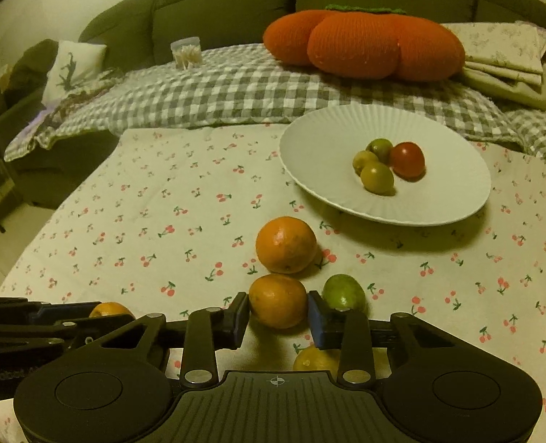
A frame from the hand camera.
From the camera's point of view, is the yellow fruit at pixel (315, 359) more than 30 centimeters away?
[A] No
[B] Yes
[A] No
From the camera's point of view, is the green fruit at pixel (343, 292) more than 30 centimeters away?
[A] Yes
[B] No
[B] No
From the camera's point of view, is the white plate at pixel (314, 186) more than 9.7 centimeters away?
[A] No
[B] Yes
[B] Yes
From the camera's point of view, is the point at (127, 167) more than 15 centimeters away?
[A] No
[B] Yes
[B] Yes
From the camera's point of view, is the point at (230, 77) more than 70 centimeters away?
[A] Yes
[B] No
[B] No
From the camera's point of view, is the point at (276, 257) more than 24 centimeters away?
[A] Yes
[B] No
[B] No
